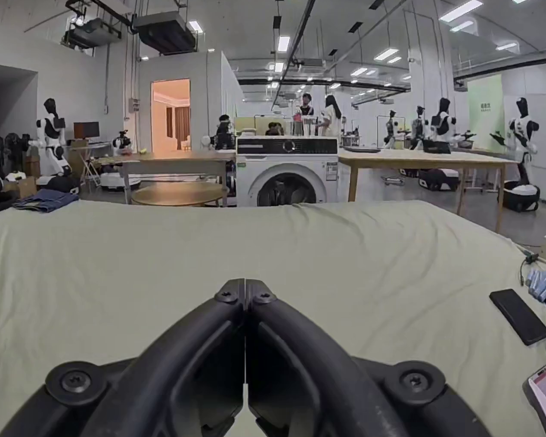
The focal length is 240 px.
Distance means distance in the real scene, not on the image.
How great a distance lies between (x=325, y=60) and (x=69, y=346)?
9601 mm

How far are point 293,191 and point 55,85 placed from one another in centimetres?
538.7

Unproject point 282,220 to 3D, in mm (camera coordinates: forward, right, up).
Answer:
(841, 33, -6)

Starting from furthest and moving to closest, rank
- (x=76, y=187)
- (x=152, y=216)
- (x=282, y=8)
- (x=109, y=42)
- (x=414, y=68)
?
(x=282, y=8)
(x=414, y=68)
(x=109, y=42)
(x=76, y=187)
(x=152, y=216)

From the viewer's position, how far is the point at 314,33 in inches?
285.10

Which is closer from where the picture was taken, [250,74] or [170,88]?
[170,88]

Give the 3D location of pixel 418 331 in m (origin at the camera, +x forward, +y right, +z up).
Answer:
(0.336, 0.237, -0.191)

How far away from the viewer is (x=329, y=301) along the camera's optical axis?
43.1 cm

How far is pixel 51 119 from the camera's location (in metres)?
2.318

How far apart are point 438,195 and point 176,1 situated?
828.2 centimetres

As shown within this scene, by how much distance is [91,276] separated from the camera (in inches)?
16.90

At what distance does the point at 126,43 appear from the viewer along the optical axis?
4204 mm

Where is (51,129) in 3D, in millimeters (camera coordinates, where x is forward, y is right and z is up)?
(2359, -3195, 1148)

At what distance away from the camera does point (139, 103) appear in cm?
532.4

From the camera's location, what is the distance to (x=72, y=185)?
277.1 cm

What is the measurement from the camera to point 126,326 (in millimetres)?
328

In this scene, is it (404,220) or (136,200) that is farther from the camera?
(136,200)

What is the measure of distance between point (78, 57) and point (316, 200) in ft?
20.335

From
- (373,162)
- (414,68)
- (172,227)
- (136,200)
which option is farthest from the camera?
(414,68)

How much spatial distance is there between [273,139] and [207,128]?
515.7 centimetres

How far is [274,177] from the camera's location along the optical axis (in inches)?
53.59

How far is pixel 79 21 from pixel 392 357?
6.657 m
